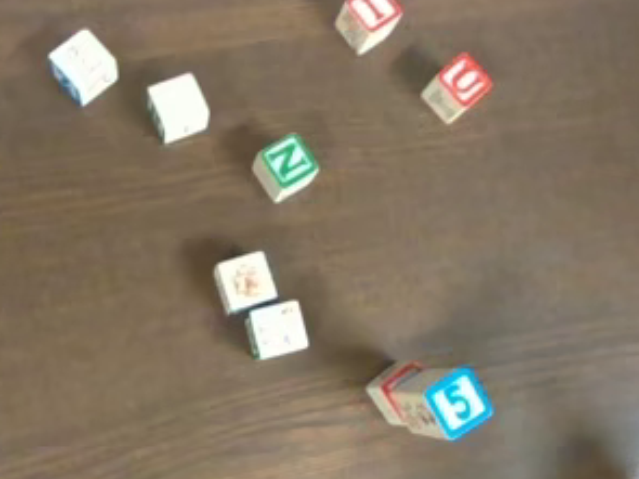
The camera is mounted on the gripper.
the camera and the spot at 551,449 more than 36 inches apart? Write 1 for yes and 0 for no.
0
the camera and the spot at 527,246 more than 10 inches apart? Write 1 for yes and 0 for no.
1
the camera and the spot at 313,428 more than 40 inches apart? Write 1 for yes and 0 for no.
0
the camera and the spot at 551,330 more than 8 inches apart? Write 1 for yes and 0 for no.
1
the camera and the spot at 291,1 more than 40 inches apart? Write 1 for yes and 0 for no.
0
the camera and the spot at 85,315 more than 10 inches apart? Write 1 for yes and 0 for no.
1
